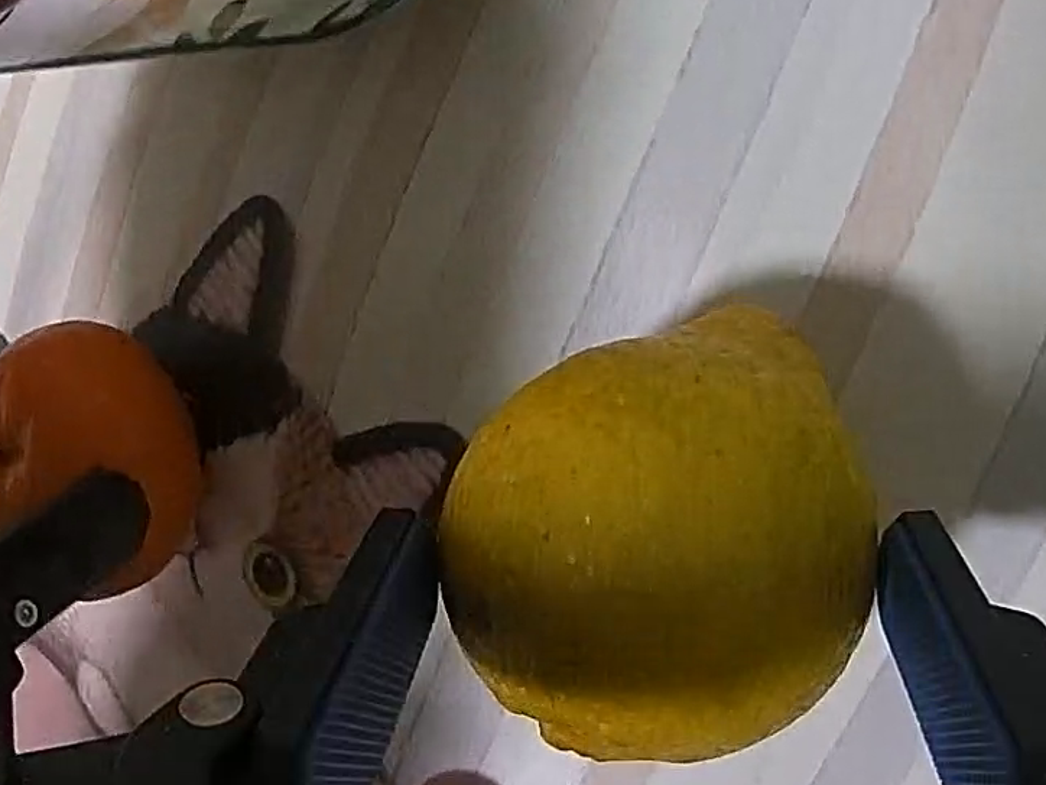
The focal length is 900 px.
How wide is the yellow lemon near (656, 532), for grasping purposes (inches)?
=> About 2.2 in
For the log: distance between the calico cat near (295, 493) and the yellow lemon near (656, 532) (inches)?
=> About 4.7 in
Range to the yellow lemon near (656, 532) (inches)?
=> About 3.8 in
